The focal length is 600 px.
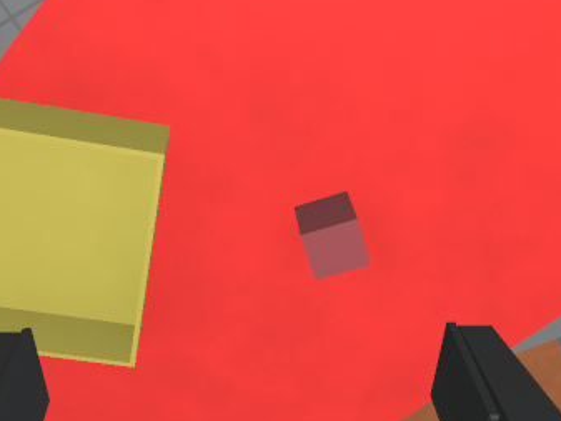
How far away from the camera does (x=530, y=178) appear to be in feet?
1.136

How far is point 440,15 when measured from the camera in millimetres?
297

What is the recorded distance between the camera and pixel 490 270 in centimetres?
37.6

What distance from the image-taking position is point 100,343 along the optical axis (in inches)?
13.78

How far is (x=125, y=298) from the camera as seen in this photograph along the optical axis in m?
0.360

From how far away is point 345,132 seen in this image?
322 mm

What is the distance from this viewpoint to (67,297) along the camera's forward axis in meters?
0.356

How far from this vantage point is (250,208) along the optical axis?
1.116 feet

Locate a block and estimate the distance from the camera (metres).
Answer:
[332,235], 0.317 metres
